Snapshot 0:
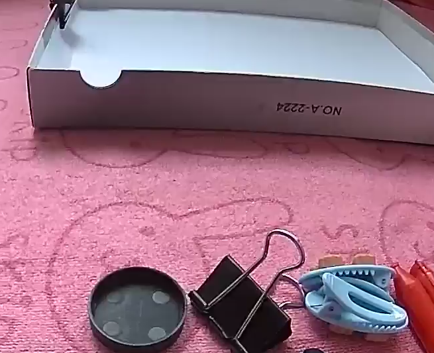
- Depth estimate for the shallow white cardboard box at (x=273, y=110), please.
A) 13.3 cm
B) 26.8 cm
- B
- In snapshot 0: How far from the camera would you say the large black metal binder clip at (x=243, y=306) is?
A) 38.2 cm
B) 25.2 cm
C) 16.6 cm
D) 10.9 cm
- C
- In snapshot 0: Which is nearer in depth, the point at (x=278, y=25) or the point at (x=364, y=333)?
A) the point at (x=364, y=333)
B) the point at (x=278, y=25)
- A
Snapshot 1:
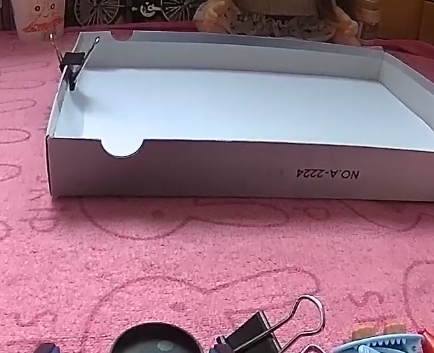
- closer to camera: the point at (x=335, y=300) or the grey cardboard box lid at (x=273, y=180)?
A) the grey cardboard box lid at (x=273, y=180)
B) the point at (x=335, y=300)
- B
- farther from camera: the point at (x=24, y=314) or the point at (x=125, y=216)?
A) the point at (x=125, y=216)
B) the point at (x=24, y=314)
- A
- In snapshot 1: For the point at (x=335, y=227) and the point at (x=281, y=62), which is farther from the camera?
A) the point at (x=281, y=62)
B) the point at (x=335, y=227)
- A
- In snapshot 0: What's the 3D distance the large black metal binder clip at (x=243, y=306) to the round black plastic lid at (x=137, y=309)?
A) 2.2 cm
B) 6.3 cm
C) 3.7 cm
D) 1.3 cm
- C
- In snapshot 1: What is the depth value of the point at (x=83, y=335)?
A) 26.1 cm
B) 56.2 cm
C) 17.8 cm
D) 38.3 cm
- C
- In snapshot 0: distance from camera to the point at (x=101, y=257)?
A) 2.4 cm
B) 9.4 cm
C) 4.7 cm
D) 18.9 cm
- D
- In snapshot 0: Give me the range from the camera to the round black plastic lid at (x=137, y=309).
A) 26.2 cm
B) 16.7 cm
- B
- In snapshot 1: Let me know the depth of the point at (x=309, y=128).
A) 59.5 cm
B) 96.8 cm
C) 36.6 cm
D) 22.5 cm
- C
